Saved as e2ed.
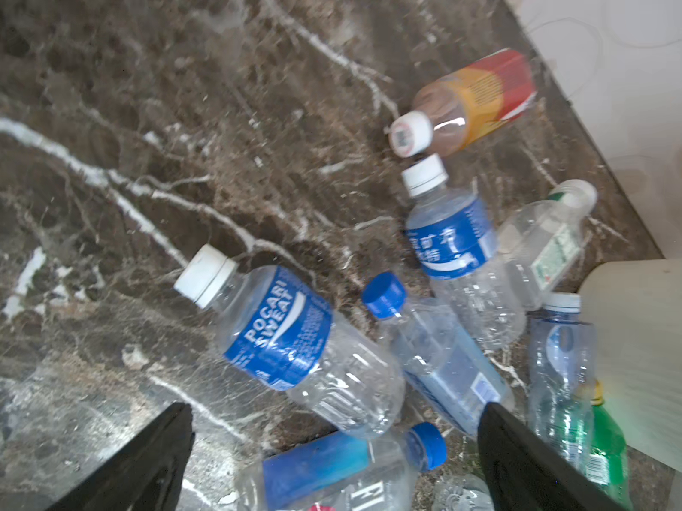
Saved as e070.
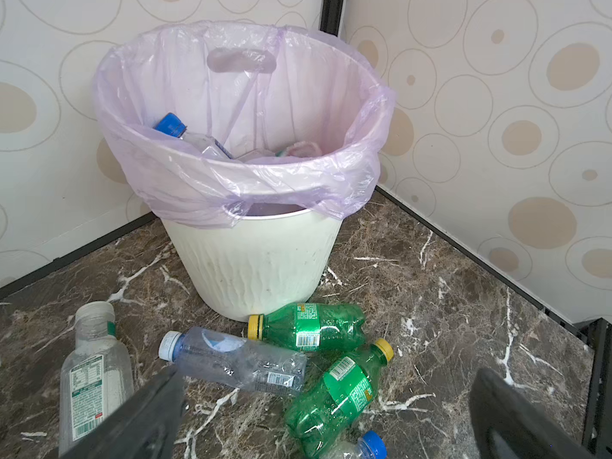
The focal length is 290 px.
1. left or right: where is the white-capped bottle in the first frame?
right
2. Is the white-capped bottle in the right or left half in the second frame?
left
